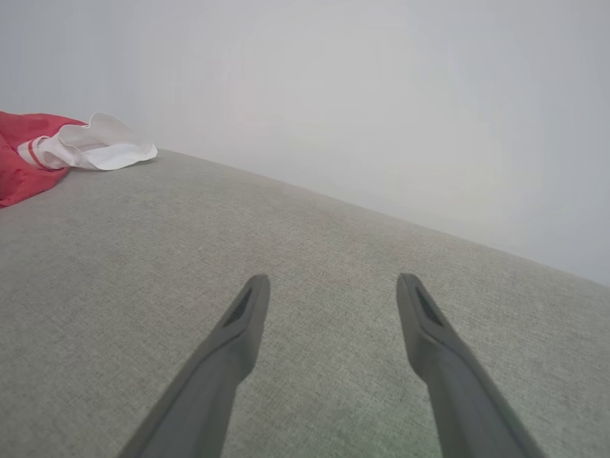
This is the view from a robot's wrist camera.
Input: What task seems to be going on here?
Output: Possibly handling or folding cloth
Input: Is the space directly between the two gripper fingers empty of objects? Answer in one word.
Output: Yes
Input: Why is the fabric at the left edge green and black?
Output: The fabric at the left edge is actually red and white.
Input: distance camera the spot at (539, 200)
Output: 39.5 centimeters.
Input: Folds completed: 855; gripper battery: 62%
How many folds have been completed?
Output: 855 folds have been completed.
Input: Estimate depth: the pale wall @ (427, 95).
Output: 42.1 centimeters.
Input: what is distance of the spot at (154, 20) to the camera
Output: 62.7 centimeters.
